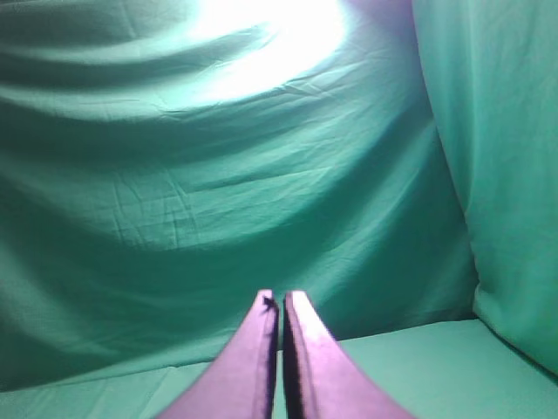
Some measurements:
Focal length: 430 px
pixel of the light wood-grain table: Not found.
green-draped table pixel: (418, 366)
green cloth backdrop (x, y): (218, 175)
